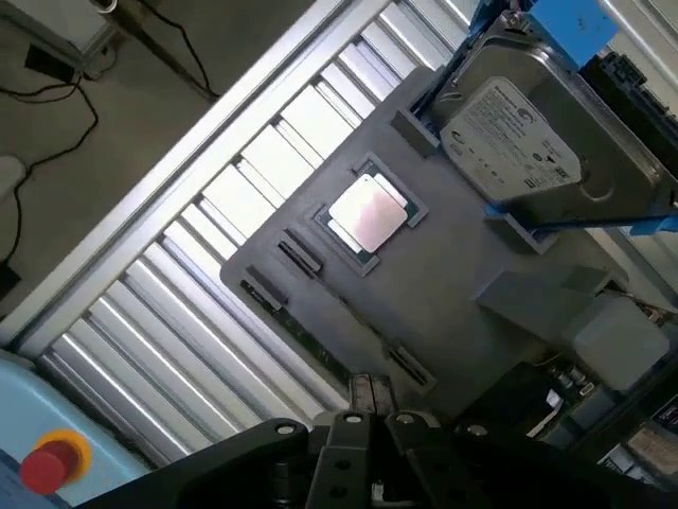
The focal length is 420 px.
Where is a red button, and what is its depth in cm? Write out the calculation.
Location: (48, 467)
Opposite edges: (34, 450), (65, 482)
Size in pixels = √((65 − 34)² + (482 − 450)²) = 45 px
Actual size ≈ 2.7 cm
Depth = focal length × actual size ÷ size in pixels = 420 × 2.7 ÷ 45 = 25.2 cm
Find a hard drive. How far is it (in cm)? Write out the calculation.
Location: (528, 132)
Opposite edges: (460, 65), (621, 221)
Size in pixels = √((621 − 460)² + (221 − 65)²) = 224 px
Actual size ≈ 10.0 cm
Depth = focal length × actual size ÷ size in pixels = 420 × 10.0 ÷ 224 = 18.8 cm
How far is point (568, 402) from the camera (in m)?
0.227
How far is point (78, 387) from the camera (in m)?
0.309
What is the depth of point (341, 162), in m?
0.289
